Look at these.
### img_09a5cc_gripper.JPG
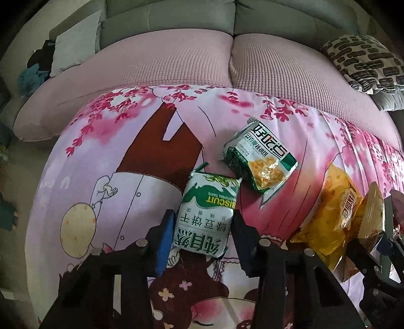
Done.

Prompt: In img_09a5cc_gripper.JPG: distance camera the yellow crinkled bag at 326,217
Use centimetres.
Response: Approximately 9.3 centimetres

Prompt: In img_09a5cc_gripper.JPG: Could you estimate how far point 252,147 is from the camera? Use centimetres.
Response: Approximately 13.4 centimetres

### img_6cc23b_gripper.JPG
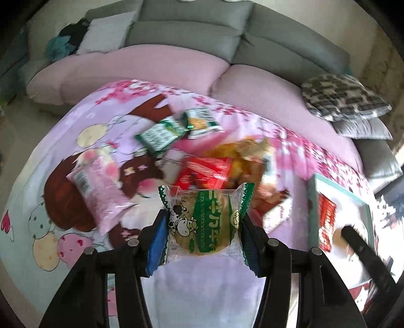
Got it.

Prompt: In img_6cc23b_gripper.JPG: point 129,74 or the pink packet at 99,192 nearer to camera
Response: The pink packet at 99,192

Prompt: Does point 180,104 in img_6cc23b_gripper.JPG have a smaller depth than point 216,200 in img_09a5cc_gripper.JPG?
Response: Nope

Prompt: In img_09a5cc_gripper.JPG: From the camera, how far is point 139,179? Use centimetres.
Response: Approximately 14.5 centimetres

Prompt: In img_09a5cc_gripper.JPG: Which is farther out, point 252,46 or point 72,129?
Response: Point 252,46

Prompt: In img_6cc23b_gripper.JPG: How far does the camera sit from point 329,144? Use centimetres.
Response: Approximately 39.1 centimetres

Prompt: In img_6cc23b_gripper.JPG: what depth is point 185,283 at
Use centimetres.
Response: Approximately 15.2 centimetres

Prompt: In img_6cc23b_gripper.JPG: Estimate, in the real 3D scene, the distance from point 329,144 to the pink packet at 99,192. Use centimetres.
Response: Approximately 62.3 centimetres

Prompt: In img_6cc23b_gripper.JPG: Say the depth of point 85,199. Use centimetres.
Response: Approximately 16.1 centimetres

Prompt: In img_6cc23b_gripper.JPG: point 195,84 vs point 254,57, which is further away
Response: Point 254,57

